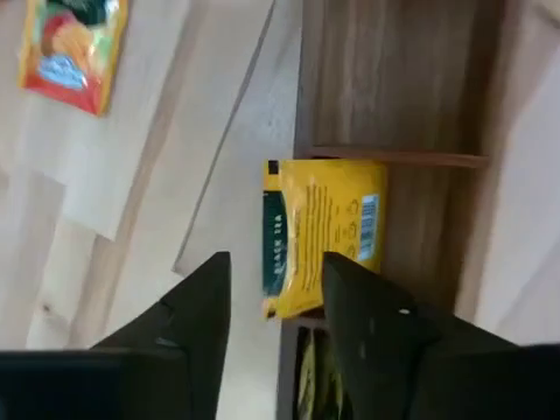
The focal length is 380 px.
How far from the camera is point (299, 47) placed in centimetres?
19.7

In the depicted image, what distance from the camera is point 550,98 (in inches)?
7.22

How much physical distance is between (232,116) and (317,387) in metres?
0.17

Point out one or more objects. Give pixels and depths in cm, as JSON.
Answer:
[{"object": "yellow tea sachet", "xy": [326, 233], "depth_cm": 16.6}, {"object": "tray", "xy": [403, 81], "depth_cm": 18.7}]

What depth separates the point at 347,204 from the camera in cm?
17.5

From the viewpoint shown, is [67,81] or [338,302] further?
[67,81]

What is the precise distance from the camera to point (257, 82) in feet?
0.67

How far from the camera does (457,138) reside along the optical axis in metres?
0.19

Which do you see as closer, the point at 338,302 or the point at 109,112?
the point at 338,302

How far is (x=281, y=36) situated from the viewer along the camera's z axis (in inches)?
7.78

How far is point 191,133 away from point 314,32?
3.36 inches

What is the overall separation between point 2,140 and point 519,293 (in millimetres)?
322

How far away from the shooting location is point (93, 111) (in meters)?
0.22

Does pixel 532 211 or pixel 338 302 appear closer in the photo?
pixel 338 302

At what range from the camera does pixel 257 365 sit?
0.24 m

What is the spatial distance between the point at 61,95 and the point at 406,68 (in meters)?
0.20

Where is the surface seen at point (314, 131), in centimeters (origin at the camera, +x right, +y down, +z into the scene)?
(1.7, -4.0, 19.6)

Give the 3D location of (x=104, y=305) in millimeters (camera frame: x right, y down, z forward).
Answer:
(-120, 65, 249)
